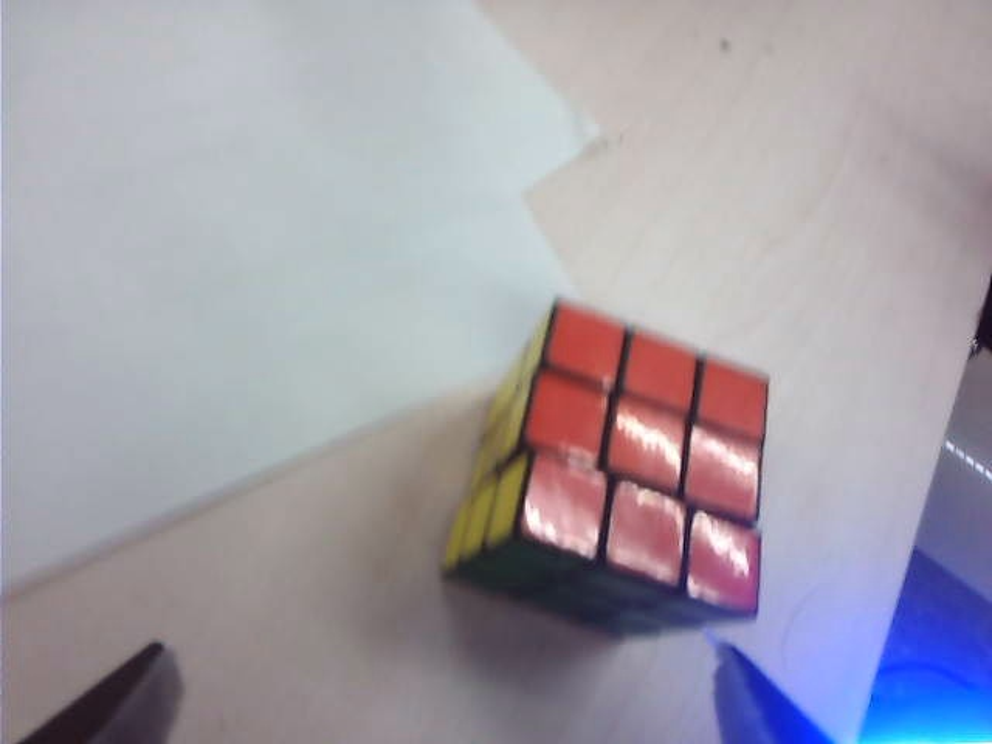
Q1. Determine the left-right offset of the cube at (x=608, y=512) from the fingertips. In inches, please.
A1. Right by 1.2 in

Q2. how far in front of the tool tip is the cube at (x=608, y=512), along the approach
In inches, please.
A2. 1.9 in

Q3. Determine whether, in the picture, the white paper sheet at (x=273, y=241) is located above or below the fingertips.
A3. Above

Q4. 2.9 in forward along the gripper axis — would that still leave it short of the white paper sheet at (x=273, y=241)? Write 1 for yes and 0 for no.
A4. 1

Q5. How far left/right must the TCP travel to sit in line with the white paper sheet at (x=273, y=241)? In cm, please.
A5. Left by 6.2 cm

